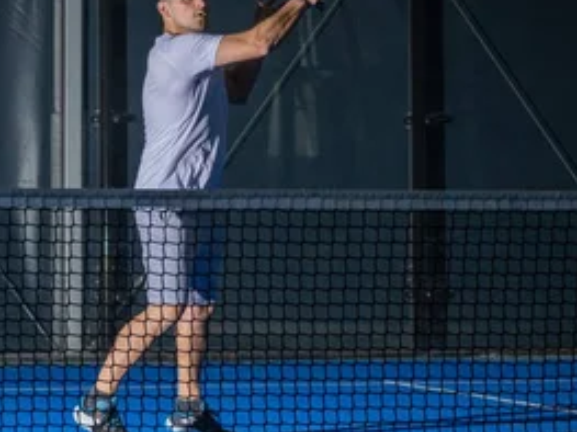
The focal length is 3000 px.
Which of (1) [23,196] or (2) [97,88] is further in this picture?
(2) [97,88]

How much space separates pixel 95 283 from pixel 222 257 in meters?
9.64

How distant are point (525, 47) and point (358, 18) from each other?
1348 millimetres

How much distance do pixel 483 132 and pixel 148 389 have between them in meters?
5.82

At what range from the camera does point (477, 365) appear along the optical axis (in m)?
20.5

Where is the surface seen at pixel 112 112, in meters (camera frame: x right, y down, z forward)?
(-1.26, -0.74, 21.47)

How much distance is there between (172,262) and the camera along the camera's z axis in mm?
11593

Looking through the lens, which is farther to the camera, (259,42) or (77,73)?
(77,73)

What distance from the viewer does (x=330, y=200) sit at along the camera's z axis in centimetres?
958

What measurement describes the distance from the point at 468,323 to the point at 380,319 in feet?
4.66

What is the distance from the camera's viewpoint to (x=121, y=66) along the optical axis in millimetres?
21642

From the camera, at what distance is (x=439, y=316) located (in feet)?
72.0

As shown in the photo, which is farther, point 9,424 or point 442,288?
point 442,288

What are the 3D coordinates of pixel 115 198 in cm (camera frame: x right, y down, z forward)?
(-54, -5, 934)

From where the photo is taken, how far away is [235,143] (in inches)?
864

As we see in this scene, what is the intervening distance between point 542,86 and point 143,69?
3.17 meters

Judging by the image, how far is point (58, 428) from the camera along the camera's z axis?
43.4 ft

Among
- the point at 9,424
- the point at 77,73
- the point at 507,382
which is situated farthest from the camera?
the point at 77,73

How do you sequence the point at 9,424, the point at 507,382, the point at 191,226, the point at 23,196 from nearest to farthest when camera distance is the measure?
the point at 23,196, the point at 191,226, the point at 9,424, the point at 507,382

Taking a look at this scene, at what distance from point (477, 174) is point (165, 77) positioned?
10.9 metres

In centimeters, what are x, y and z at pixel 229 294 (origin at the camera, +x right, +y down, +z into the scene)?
(-43, 57, 2162)

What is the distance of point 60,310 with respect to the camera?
21.2 meters

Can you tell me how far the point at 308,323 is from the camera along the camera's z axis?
852 inches
